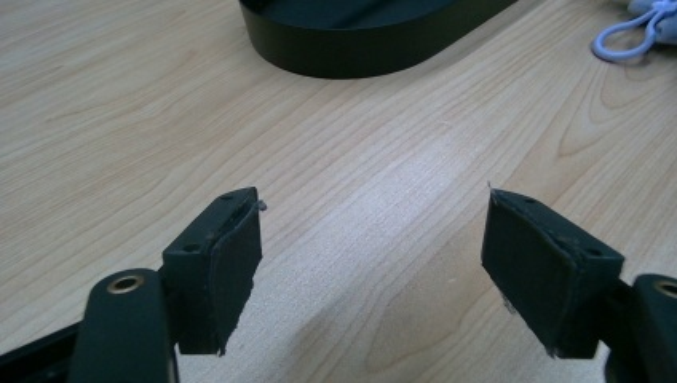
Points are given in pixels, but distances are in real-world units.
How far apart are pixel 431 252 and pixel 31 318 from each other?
157 millimetres

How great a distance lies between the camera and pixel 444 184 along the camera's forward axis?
0.507 feet

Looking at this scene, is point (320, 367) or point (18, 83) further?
point (18, 83)

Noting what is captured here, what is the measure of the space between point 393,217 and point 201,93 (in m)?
0.14

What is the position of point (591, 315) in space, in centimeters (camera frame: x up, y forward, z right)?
(-2.4, 6.7, 4.9)

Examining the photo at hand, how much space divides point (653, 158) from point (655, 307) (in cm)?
13.6

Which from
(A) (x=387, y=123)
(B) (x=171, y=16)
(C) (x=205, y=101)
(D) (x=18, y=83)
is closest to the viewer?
(A) (x=387, y=123)

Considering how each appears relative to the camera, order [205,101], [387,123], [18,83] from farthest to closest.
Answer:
1. [18,83]
2. [205,101]
3. [387,123]

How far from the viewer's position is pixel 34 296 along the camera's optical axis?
138mm

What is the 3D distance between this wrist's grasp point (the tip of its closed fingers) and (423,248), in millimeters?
37

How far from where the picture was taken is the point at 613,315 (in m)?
0.06

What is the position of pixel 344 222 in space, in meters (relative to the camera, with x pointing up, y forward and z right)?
(-0.013, 0.147, 0.002)

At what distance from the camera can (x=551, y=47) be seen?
0.21 metres

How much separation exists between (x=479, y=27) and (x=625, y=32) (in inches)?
3.36

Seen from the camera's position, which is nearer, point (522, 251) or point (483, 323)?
point (522, 251)

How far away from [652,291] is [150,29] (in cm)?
31.6

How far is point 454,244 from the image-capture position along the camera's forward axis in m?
0.14

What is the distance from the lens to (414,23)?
18.9 centimetres

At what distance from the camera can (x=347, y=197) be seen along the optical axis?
0.15 meters

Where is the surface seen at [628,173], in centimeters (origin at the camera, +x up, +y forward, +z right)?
(0.8, 15.0, 12.7)

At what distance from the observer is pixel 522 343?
0.374 feet

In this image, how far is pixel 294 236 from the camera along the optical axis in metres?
0.14

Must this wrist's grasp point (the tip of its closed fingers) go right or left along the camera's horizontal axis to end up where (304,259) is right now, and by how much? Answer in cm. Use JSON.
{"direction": "left", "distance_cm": 2.3}

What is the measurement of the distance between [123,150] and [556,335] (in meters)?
0.20

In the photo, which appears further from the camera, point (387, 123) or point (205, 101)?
point (205, 101)

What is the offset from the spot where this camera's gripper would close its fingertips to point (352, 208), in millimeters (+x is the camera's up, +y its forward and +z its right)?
(0, 37, -4)

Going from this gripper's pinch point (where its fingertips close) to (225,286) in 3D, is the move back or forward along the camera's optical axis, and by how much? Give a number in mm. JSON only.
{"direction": "back", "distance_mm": 39}
